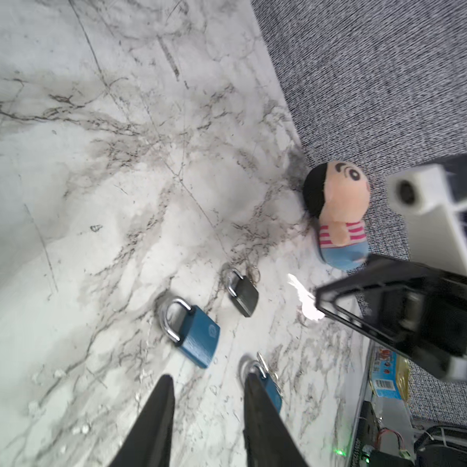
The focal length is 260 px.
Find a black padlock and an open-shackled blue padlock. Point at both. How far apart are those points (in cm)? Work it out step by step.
Black padlock: pixel (241, 289), depth ≈ 27.9 cm
Open-shackled blue padlock: pixel (257, 365), depth ≈ 27.8 cm
Difference across the image ≈ 7.7 cm
Depth difference = 27.9 − 27.8 = 0.1 cm
Straight-line distance = √(difference across the image² + depth difference²) = √(7.7² + 0.1²) = 7.7 cm
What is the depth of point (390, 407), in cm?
54.1
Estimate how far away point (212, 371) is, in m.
0.240
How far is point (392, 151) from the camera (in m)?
0.488
